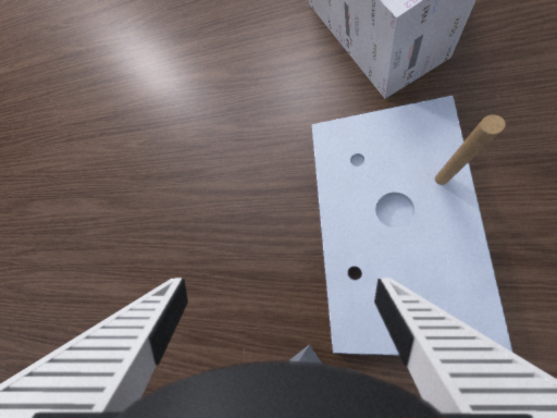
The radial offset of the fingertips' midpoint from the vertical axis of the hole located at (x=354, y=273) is 0.028m.
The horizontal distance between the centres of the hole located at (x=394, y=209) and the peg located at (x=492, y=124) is 0.030m.
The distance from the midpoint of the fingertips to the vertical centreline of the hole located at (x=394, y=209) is 0.066m.
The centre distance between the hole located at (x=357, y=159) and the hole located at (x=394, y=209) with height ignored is 0.037m.
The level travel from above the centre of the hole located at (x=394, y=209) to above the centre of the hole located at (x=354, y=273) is 0.042m.
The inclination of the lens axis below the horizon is 69°.
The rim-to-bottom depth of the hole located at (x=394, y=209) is 0.006m.
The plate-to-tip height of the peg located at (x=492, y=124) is 0.060m.
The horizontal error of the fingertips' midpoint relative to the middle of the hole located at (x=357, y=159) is 0.080m.
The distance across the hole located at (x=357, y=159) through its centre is 0.008m.
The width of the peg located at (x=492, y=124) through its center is 0.007m.
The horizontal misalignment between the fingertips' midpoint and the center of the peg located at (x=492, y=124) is 0.095m.
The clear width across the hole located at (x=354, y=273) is 0.008m.
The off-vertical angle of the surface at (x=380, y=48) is 0°.
